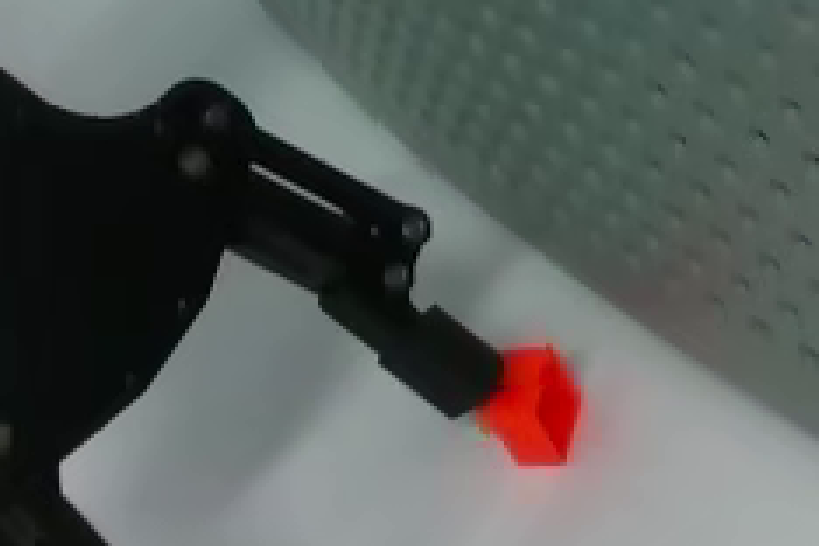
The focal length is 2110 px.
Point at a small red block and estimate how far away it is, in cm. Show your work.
Location: (533, 400)
Edge pixels: (530, 344), (530, 467)
Size in pixels = 467 - 344 = 123 px
Physical size: about 2.2 cm
Depth = focal length * physical size / size in pixels = 2110 * 2.2 / 123 = 37.7 cm
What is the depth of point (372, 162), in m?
0.46
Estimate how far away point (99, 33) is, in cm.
54.7
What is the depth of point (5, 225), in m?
0.32
